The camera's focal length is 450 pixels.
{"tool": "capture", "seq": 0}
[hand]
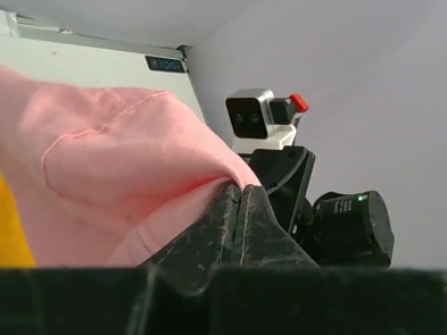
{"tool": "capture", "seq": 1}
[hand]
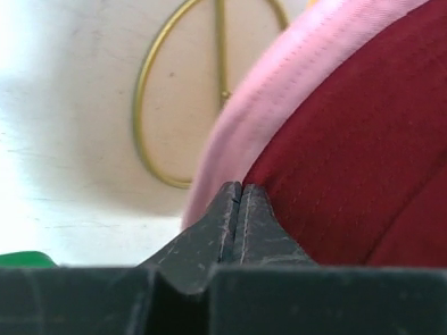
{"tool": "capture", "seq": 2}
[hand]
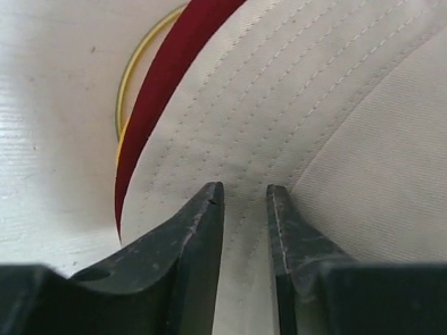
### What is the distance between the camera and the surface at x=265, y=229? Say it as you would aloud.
Fifteen centimetres

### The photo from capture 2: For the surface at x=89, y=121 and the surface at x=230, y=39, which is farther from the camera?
The surface at x=89, y=121

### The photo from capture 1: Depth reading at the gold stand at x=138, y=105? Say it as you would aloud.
Twenty-five centimetres

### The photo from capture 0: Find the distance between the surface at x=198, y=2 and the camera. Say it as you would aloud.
Eighty-eight centimetres

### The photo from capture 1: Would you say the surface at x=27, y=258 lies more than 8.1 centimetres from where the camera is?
Yes

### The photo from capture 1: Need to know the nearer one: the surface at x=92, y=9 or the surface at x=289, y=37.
The surface at x=289, y=37

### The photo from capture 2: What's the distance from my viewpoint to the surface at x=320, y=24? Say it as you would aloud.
Fourteen centimetres

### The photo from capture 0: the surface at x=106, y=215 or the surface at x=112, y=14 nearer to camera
The surface at x=106, y=215

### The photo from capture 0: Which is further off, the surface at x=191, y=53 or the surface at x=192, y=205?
The surface at x=191, y=53

